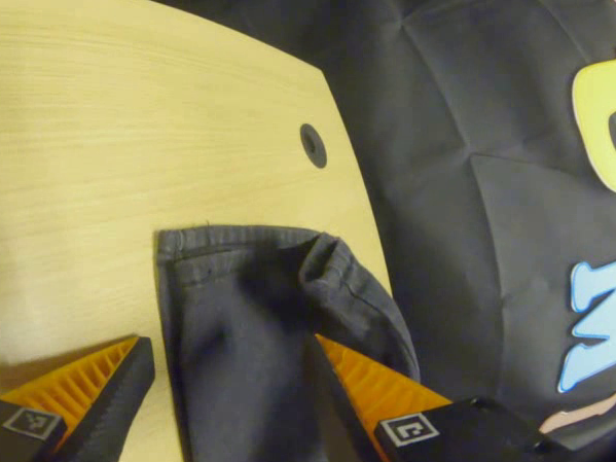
The spot at x=325, y=403 — depth? A rough figure will do. Spell it out.
Eleven centimetres.

The spot at x=244, y=440 — depth? A rough figure will do. Spell it out.
Seventeen centimetres.

The spot at x=247, y=175 — depth? A rough figure will do. Spell it out.
Twenty-five centimetres.

The spot at x=350, y=95 — depth? A rough figure will do. Spell it out.
Seventy centimetres.

The spot at x=101, y=282 — depth? A rough figure will do. Spell it out.
Thirteen centimetres.

